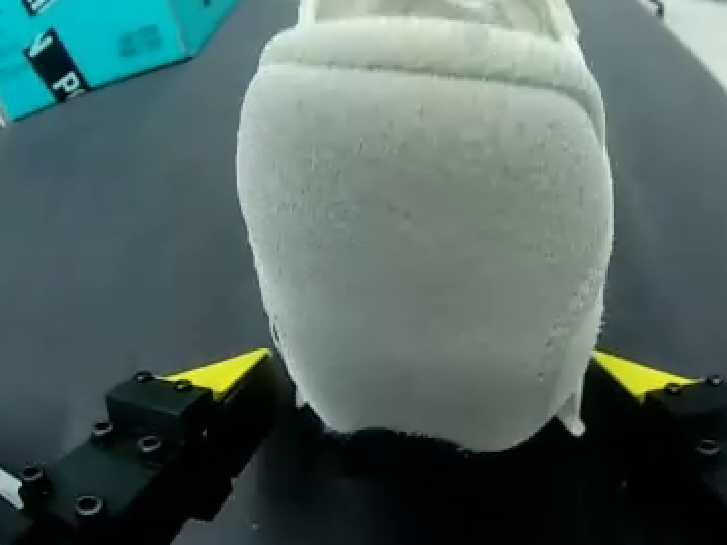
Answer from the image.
the surface at (316, 527) observed depth ... 0.12 meters
depth order the surface at (108, 225) vs the surface at (651, 150) - farther ... the surface at (108, 225)
depth of the surface at (642, 41) ... 0.22 meters
the surface at (721, 23) / the surface at (108, 225) distance ... 2.79 meters
camera depth of the surface at (102, 284) ... 0.19 meters
